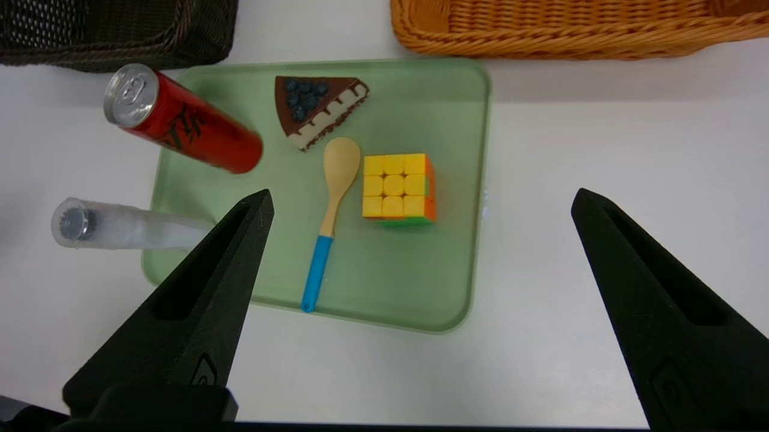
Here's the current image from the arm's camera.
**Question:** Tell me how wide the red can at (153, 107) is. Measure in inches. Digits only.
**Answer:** 2.0

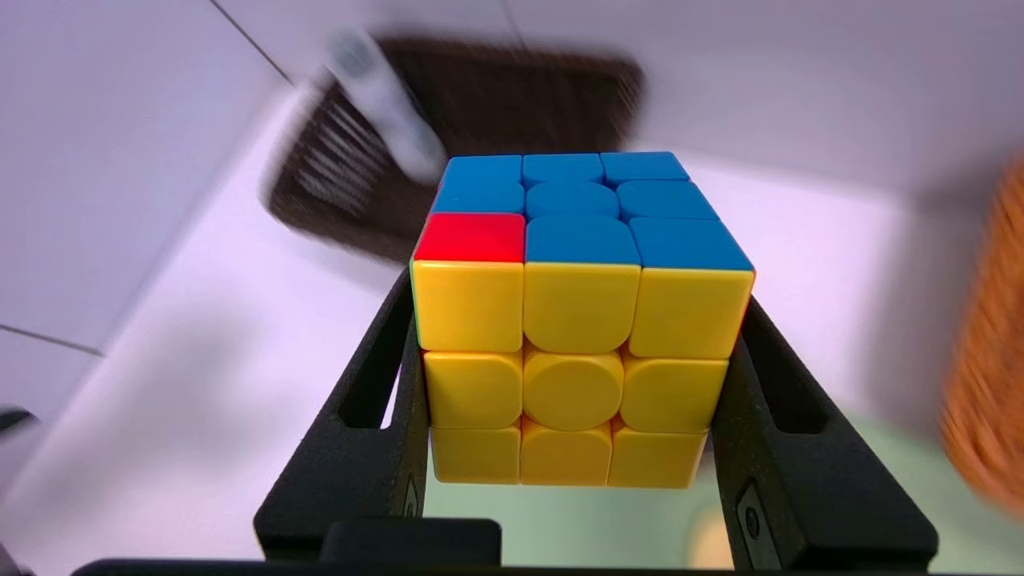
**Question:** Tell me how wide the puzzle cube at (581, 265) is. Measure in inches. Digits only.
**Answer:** 2.2

